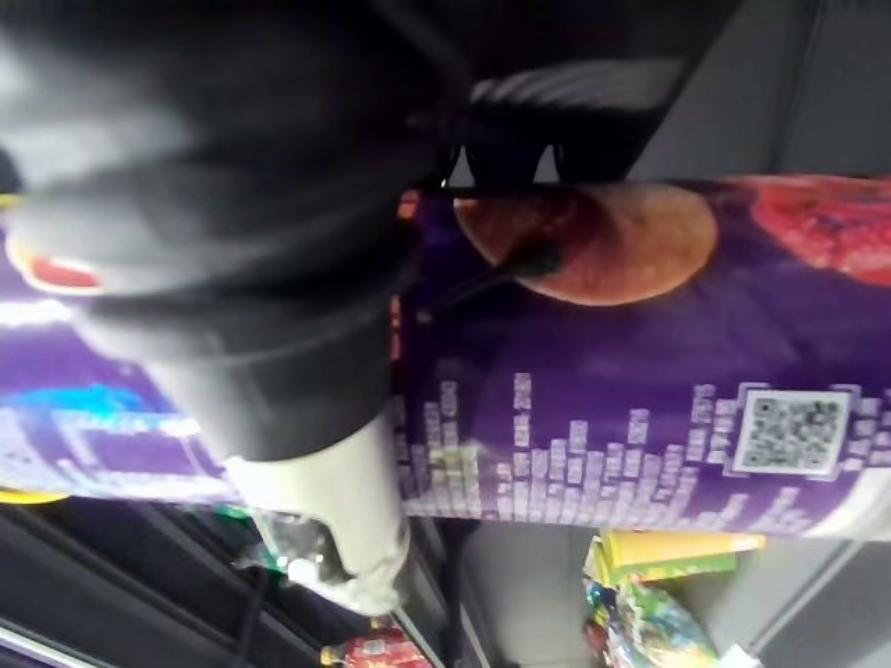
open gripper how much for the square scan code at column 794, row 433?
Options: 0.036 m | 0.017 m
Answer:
0.017 m
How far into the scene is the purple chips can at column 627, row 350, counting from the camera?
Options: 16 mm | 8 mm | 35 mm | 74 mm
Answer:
74 mm
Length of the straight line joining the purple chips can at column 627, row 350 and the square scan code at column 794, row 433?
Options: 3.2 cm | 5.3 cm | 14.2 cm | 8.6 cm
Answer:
3.2 cm
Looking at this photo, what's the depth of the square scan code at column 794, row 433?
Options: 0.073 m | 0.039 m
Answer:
0.073 m
